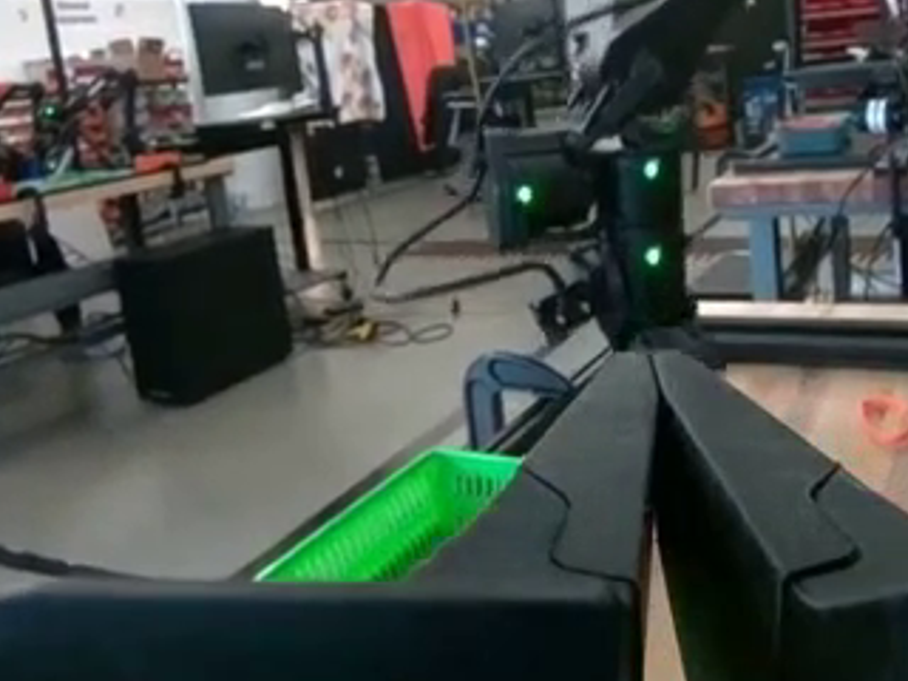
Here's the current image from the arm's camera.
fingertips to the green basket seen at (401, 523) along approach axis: 0.329 meters
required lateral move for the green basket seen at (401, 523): left
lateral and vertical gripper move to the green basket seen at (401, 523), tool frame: left: 0.107 meters and down: 0.269 meters
